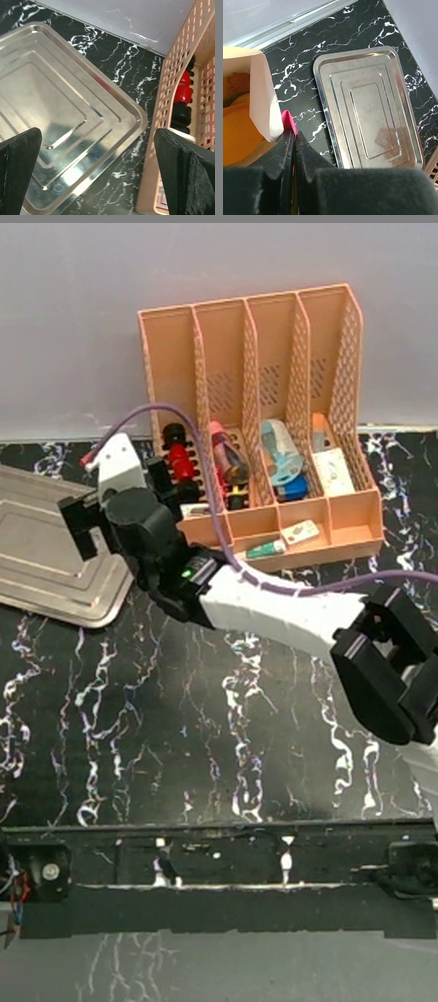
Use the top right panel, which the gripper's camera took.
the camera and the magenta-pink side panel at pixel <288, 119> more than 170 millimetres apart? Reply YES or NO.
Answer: NO
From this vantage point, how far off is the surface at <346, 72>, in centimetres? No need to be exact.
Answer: 48 centimetres
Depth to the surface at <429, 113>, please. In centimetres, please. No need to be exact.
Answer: 61 centimetres
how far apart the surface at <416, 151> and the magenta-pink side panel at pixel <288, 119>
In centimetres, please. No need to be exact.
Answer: 51 centimetres
